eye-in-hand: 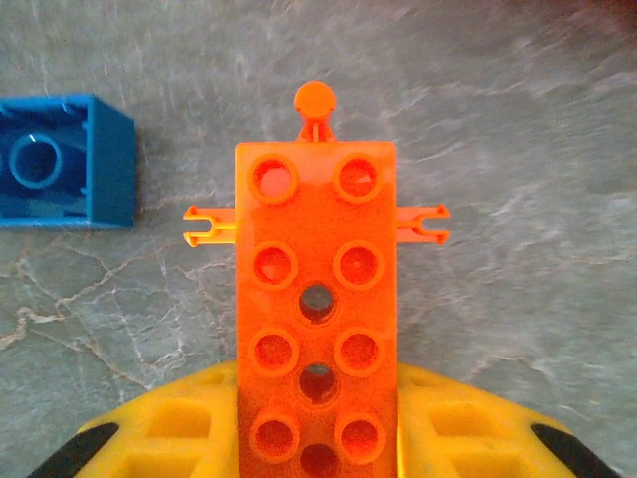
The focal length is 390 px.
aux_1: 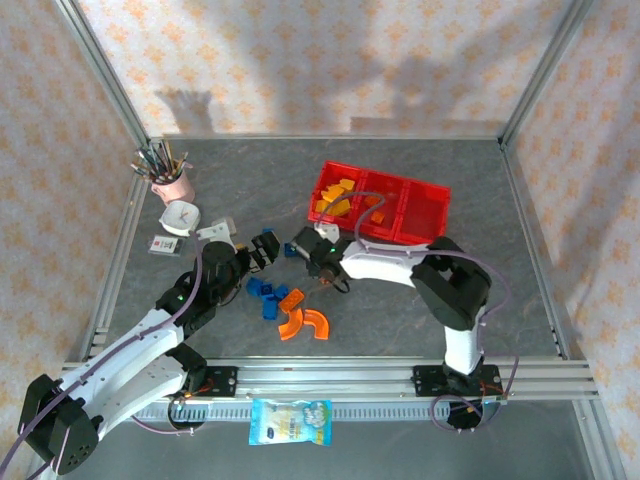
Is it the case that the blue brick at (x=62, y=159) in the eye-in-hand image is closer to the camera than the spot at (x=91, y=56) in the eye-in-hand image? yes
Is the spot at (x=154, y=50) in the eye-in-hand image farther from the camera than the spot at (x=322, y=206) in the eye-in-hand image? yes
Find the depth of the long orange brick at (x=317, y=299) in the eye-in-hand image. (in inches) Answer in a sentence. From the lens, the long orange brick at (x=317, y=299) in the eye-in-hand image is about 4.0 inches away.
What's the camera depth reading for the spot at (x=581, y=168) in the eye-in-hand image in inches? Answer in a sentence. The camera is separated from the spot at (x=581, y=168) in the eye-in-hand image by 4.3 inches.
